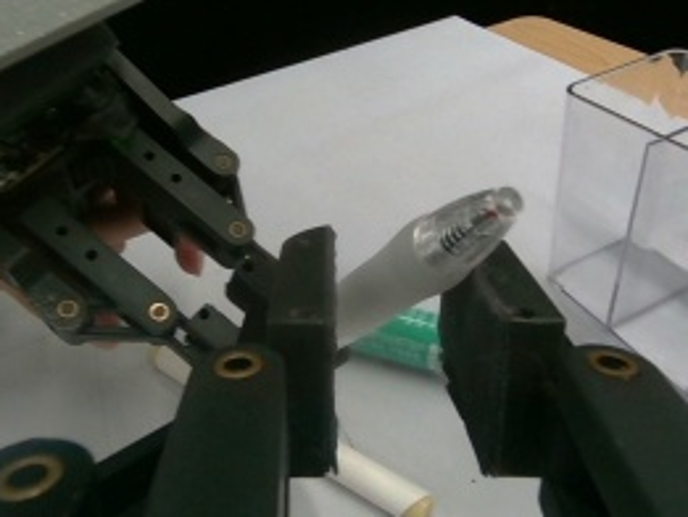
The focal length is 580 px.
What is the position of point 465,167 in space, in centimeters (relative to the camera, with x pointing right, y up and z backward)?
(7.8, 5.9, -36.9)

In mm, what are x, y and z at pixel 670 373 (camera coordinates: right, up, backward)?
(131, -46, -230)

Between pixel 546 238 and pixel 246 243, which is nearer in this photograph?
pixel 246 243

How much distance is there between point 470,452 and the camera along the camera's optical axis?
221 mm

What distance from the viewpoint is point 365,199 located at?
35.7 centimetres

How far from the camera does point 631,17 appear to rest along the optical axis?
124.3cm

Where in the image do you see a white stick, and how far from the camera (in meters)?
[375, 484], 0.205 meters

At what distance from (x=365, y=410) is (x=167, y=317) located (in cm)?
11.6

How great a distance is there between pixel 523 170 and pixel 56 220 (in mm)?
285

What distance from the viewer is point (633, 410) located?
63 mm

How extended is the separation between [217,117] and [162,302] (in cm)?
34.4

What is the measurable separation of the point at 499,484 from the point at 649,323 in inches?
3.48

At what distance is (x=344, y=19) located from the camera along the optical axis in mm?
1075

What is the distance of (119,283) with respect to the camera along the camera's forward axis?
149 mm

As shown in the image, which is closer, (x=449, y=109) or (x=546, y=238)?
(x=546, y=238)

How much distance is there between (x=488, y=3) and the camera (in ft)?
4.035

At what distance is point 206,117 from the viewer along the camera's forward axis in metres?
0.468

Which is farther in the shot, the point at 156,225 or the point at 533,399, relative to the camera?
the point at 156,225
